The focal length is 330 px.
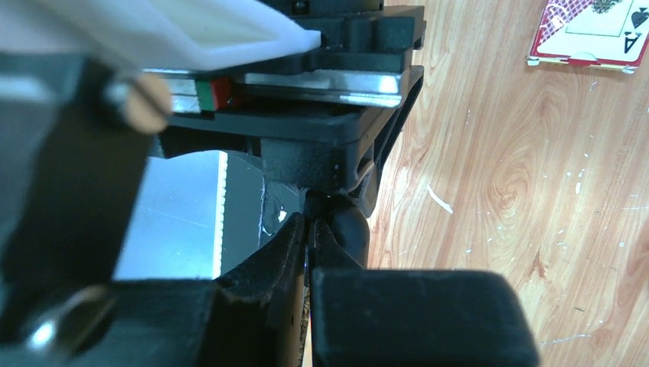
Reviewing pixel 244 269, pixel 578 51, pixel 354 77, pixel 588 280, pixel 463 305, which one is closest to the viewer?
pixel 463 305

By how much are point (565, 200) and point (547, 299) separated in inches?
3.52

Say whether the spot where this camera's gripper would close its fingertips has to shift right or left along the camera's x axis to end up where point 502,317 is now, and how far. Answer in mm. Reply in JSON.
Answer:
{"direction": "right", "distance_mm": 23}

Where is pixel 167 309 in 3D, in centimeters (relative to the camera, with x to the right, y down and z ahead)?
(-1.5, 1.2, 3.2)

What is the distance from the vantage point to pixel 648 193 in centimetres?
24.4

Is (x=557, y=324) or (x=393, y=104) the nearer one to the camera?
(x=393, y=104)

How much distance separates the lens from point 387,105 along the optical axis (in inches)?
2.52

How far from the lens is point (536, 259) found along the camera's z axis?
28.2 centimetres

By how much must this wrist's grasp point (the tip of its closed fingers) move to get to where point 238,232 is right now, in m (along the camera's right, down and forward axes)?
(-0.095, 0.045, 0.253)

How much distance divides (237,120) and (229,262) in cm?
38.0

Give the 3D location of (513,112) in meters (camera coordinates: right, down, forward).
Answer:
(0.158, -0.057, 0.268)

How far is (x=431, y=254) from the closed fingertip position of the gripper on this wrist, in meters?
0.208

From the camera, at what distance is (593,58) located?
225mm

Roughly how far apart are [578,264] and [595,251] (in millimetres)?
16

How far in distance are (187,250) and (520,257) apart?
15.43 inches

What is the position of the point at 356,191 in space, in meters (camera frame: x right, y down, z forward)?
(0.014, 0.004, 0.132)

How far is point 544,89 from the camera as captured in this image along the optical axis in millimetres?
257

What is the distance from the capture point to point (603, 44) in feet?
0.729

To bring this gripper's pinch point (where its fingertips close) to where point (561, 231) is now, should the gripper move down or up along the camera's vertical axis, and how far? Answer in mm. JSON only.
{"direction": "down", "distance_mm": 23}

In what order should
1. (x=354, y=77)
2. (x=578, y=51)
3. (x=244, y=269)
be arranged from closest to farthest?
(x=354, y=77), (x=244, y=269), (x=578, y=51)

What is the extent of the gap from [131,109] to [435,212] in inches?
11.86

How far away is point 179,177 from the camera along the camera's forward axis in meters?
0.425

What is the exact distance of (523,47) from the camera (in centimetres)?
25.7

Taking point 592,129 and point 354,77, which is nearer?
point 354,77

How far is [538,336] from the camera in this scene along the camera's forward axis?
293mm

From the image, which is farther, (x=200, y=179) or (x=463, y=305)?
(x=200, y=179)

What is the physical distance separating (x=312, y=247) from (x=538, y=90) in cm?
25.2
